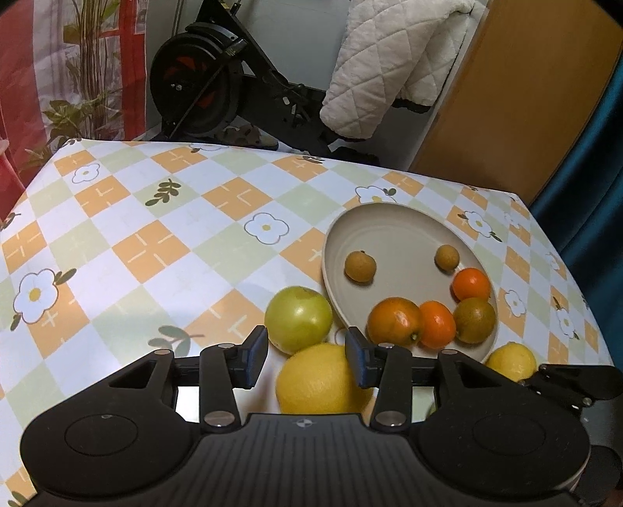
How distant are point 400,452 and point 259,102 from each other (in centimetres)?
112.6

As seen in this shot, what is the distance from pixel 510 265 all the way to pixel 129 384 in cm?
45.5

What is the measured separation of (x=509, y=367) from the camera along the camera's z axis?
0.19 m

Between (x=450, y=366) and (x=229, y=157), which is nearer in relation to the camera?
(x=450, y=366)

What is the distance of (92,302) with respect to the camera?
191mm

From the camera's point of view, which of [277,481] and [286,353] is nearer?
[277,481]

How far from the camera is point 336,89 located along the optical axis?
657mm

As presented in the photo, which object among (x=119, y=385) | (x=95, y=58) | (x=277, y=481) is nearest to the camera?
(x=277, y=481)

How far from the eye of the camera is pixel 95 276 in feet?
0.68

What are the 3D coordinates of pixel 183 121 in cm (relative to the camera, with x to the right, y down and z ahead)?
(-52.5, -61.7, 107.0)

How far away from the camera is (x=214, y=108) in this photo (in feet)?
3.26

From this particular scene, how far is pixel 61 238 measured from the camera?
0.709 ft

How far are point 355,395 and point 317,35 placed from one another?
1.27 meters

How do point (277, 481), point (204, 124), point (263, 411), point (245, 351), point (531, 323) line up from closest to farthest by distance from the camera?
point (277, 481)
point (245, 351)
point (263, 411)
point (531, 323)
point (204, 124)

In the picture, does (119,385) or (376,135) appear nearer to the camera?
(119,385)

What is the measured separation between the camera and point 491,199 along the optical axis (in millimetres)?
470

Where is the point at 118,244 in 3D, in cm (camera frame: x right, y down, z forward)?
(-17.4, -1.9, 23.2)

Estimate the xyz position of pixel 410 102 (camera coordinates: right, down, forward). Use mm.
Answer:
(287, -441, 668)

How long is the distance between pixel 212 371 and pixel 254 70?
105.7 cm

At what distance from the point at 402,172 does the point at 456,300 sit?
23.9 cm

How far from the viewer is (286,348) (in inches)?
7.51

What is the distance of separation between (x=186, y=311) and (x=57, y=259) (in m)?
0.15

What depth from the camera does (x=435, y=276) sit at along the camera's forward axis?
29.3 cm
